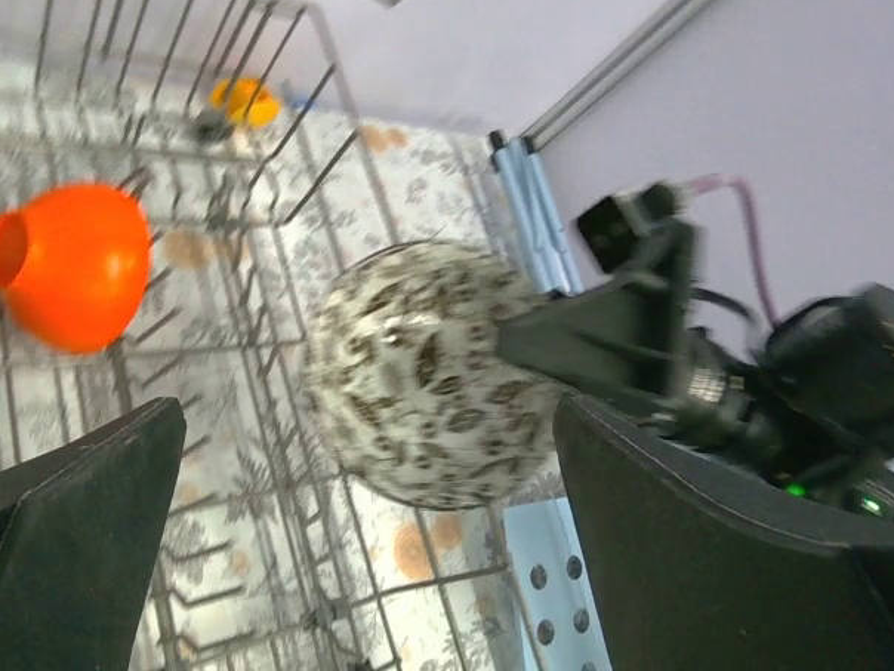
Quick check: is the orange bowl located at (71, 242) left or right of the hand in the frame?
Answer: left
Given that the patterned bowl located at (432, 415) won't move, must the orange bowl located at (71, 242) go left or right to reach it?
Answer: right
